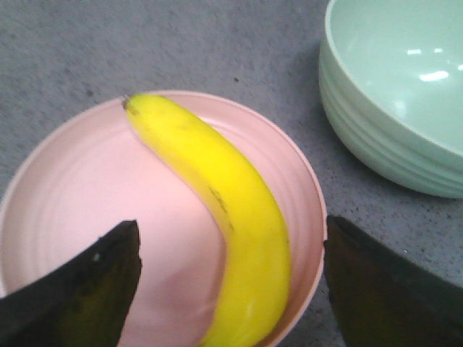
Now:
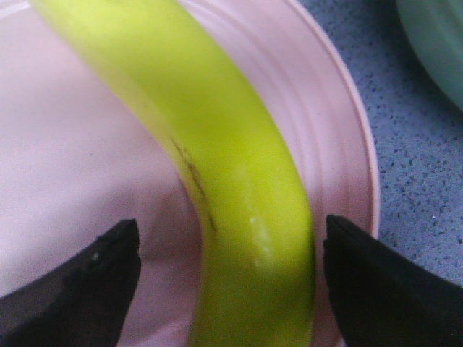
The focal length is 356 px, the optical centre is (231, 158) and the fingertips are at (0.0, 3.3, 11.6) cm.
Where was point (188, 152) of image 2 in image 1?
[218, 192]
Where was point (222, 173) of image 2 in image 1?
[235, 197]
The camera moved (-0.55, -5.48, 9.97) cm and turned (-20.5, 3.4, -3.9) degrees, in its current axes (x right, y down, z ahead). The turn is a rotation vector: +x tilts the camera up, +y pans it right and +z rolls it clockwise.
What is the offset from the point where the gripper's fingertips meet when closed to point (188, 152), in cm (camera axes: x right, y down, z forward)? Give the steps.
In image 1: (218, 192)
Lens distortion: small
Corrected for the turn = (218, 192) rotated by (20.5, -3.4, 3.9) degrees = (198, 60)
Disparity in y = 60 - 152 = -92 px
Pixels from centre = 60 - 158 = -98 px
Depth = (focal length * move down - pixels from centre * move ahead) / disparity = (356 * (-5.48) - (-98) * 9.97) / (-92) = (-1950.88 - (-977.06)) / (-92) = -973.82 / (-92) = 10.6 cm
Right of the camera = (x - centre x) * depth / focal length = (188 - 231) * 10.6 / 356 = -1.3 cm
Down from the camera = (y - centre y) * depth / focal length = (152 - 158) * 10.6 / 356 = -0.2 cm
From the fingertips = (right, down, depth) - fingertips = (-1.3, -0.2, 10.6) - (0.0, 3.3, 11.6) = (-1.3, -3.5, -1.0) cm
If I closed now, would that point be between the fingertips? no
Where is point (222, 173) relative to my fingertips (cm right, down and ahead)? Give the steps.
In image 1: (235, 197)
Lens distortion: small
Corrected for the turn = (235, 197) rotated by (20.5, -3.4, 3.9) degrees = (215, 67)
Disparity in y = 67 - 173 = -106 px
Pixels from centre = 67 - 158 = -91 px
Depth = (focal length * move down - pixels from centre * move ahead) / disparity = (356 * (-5.48) - (-91) * 9.97) / (-106) = (-1950.88 - (-907.27)) / (-106) = -1043.61 / (-106) = 9.8 cm
Right of the camera = (x - centre x) * depth / focal length = (222 - 231) * 9.8 / 356 = -0.2 cm
Down from the camera = (y - centre y) * depth / focal length = (173 - 158) * 9.8 / 356 = 0.4 cm
From the fingertips = (right, down, depth) - fingertips = (-0.2, 0.4, 9.8) - (0.0, 3.3, 11.6) = (-0.2, -2.9, -1.8) cm
If I closed now, would that point be between the fingertips? no
